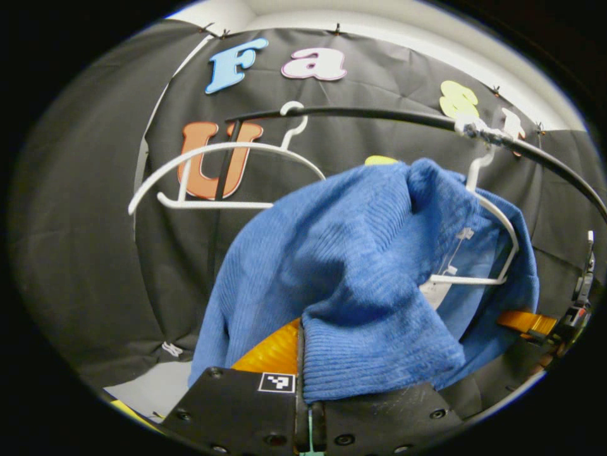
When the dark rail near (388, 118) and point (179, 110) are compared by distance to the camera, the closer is the dark rail near (388, 118).
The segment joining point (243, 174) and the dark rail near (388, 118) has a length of 45.2 centimetres.
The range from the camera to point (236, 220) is 54.7 centimetres.
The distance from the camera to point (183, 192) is 17.3 centimetres.
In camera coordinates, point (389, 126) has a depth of 46.0 centimetres.
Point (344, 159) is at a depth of 49.7 centimetres.
